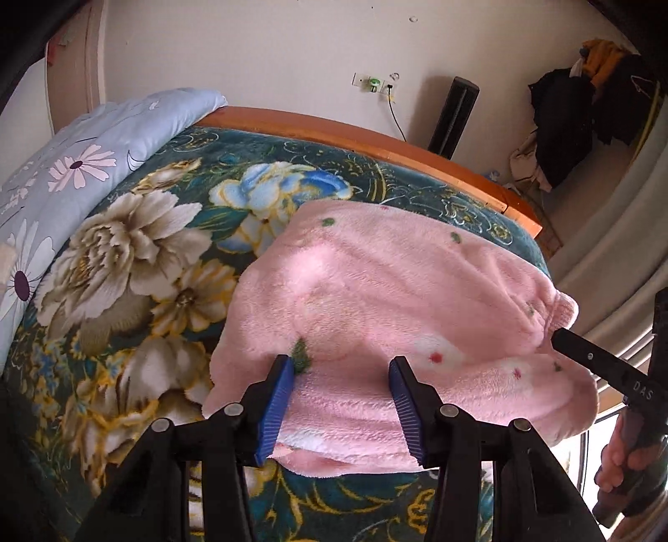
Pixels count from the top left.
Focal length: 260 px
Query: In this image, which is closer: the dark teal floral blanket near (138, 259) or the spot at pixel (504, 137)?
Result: The dark teal floral blanket near (138, 259).
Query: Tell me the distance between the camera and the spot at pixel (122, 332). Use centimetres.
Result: Approx. 17.0 cm.
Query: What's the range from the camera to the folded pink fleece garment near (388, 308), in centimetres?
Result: Approx. 14.0 cm.
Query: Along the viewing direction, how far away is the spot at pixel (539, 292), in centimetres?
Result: Approx. 17.3 cm.
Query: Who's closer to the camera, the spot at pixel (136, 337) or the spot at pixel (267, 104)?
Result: The spot at pixel (136, 337).
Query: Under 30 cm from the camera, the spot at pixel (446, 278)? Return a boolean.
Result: True
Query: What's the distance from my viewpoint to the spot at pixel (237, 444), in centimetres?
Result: Approx. 6.2 cm.
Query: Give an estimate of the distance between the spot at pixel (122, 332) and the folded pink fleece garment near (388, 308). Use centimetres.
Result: Approx. 22.6 cm.
